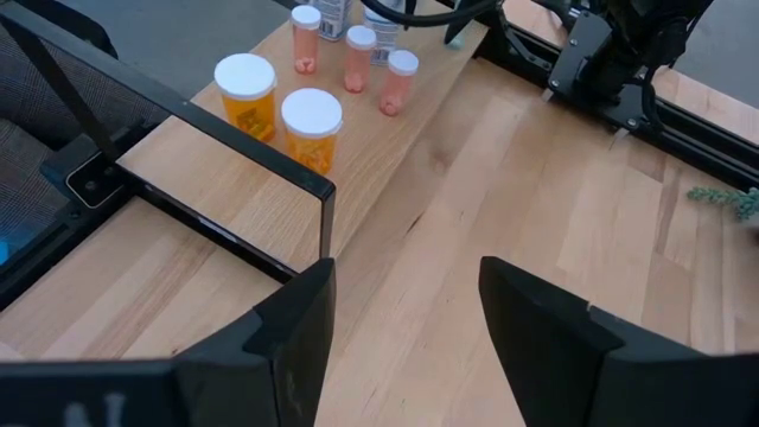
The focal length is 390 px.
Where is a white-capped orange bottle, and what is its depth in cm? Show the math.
Location: (362, 37)
Endpoints: (358, 92), (362, 25)
Size in pixels = sqrt((362 - 358)^2 + (92 - 25)^2) = 67 px
Real size ≈ 6.4 cm
Distance = focal length * real size / size in pixels = 390 * 6.4 / 67 = 37.3 cm
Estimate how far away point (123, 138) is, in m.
0.32
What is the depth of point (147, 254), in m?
0.33
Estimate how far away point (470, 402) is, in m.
0.31
